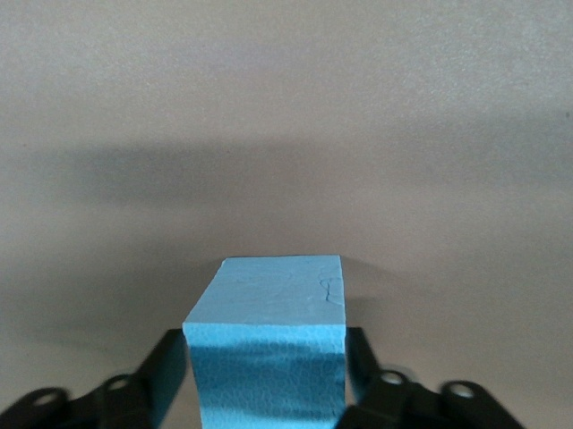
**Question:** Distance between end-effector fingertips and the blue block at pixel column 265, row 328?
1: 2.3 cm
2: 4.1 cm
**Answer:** 2

